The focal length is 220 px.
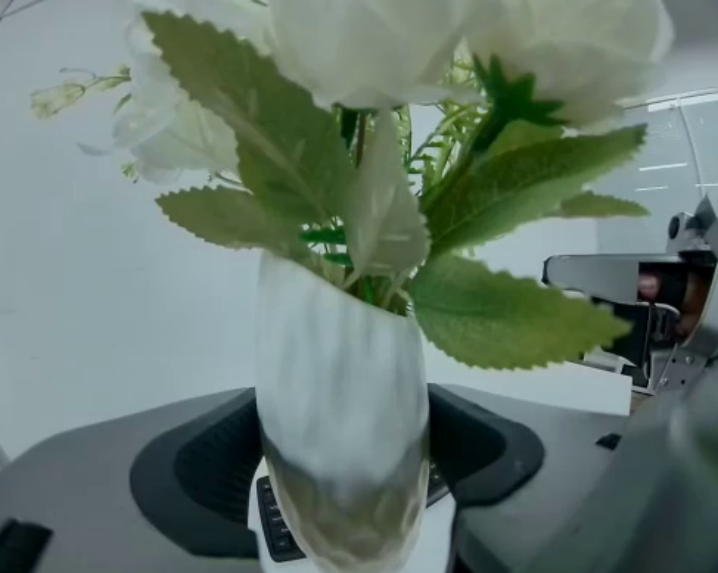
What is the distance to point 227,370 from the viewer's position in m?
0.543

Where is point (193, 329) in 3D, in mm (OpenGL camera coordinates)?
(-431, -118, -498)

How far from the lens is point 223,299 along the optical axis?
1.743 feet

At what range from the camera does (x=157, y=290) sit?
445 millimetres

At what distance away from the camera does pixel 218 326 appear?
53.0 cm

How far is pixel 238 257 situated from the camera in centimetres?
54.1

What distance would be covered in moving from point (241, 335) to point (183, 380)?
0.211 meters

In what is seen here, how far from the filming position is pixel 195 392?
1.644 ft

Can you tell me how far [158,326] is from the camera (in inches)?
17.79

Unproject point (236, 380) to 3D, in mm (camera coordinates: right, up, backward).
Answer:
(-342, -272, -556)

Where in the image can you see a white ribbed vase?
(339, 399)

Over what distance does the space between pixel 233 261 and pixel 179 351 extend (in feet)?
0.941

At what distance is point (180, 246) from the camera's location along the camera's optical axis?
46.5cm

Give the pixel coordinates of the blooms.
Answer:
(376, 2)
